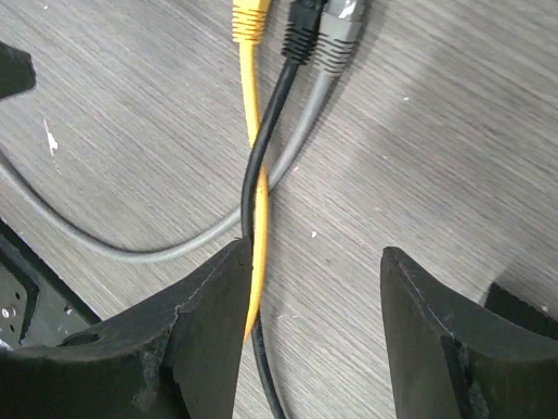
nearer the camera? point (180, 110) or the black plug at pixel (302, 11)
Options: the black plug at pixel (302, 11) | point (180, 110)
the black plug at pixel (302, 11)
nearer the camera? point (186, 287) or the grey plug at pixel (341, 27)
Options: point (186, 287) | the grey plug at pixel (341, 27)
point (186, 287)
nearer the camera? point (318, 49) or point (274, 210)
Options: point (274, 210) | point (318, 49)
point (318, 49)
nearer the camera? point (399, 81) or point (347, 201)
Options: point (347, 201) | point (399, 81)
point (399, 81)
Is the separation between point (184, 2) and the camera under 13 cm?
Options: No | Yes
No
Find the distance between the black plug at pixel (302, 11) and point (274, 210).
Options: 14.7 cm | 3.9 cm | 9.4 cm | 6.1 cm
9.4 cm
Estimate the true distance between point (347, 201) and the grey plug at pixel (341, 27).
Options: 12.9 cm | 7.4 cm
7.4 cm
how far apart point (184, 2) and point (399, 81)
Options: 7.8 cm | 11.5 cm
11.5 cm
